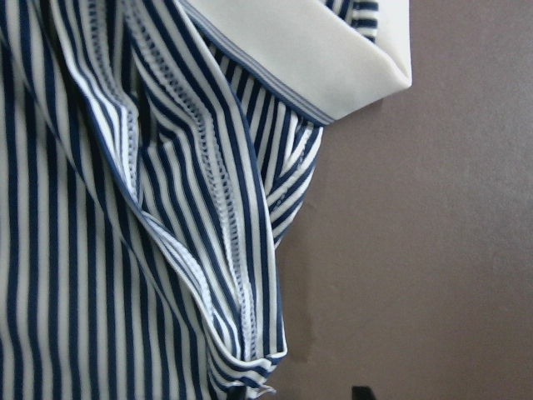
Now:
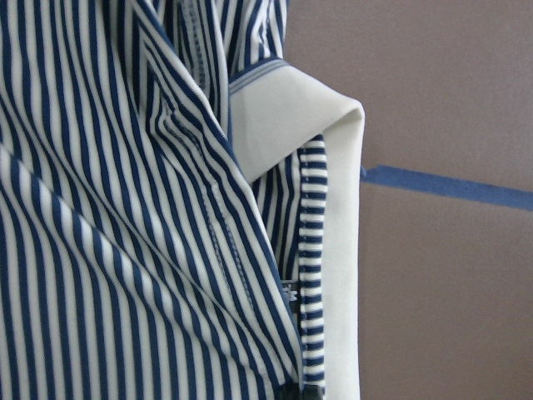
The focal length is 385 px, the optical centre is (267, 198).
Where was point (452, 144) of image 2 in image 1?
out of view
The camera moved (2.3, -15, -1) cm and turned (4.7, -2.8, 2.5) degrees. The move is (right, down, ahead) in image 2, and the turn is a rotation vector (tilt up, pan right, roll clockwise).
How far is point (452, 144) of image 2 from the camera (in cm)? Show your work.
In image 1: out of view, so can't triangulate
Depth ≈ 19.9 cm
